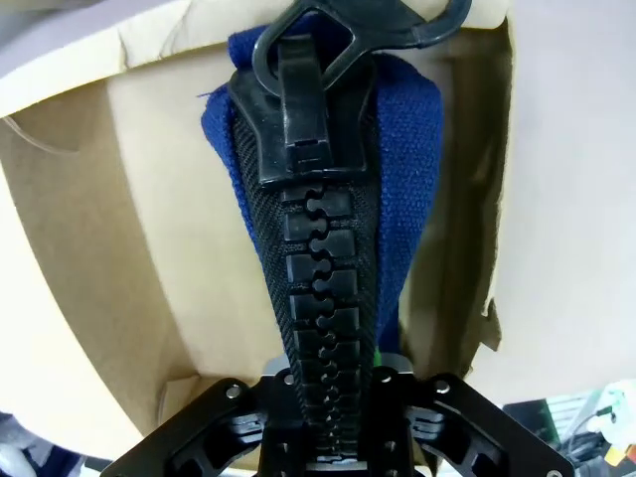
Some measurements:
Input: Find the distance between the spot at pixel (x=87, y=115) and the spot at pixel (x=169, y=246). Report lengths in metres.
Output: 0.095 m.
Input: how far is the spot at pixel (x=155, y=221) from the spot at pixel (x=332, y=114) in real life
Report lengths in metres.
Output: 0.169 m.
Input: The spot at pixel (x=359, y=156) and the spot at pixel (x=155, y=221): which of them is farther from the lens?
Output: The spot at pixel (x=155, y=221).
